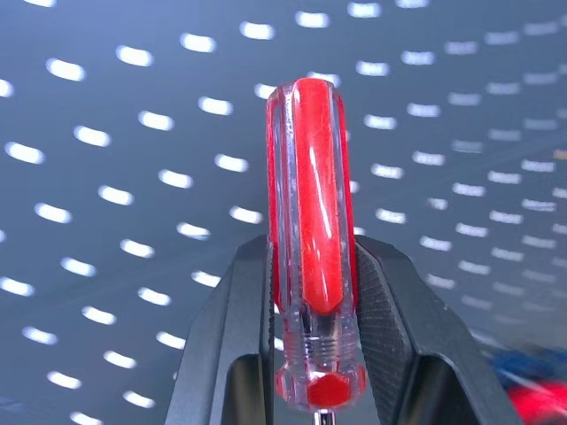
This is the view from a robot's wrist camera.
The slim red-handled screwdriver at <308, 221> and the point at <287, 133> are 2.5 centimeters apart.
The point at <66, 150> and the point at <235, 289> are 10.4 centimeters apart.
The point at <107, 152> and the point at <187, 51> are 5.0 centimeters apart.
